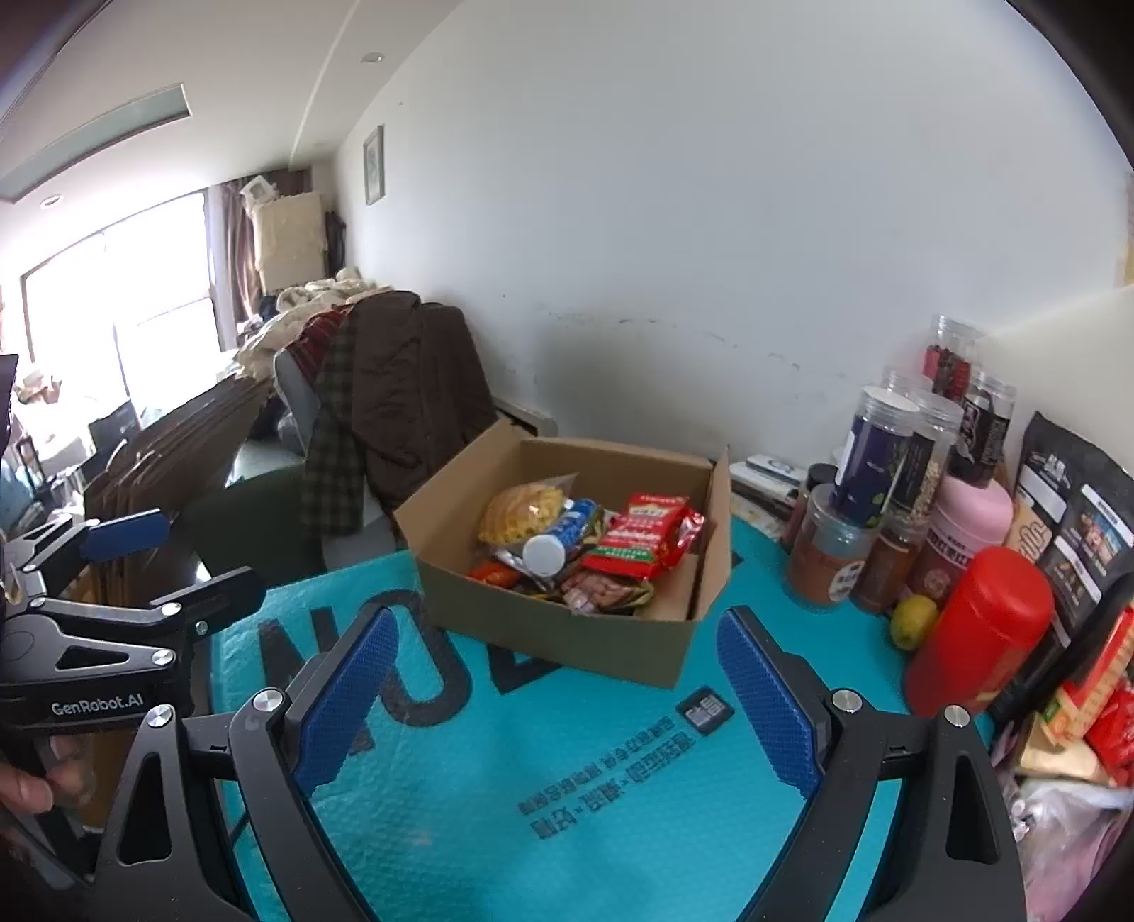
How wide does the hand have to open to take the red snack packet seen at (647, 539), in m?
0.068 meters

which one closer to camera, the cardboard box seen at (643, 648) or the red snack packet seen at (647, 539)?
the cardboard box

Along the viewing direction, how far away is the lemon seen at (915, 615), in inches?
12.0 inches

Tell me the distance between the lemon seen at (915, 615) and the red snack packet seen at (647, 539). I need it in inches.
11.4 inches

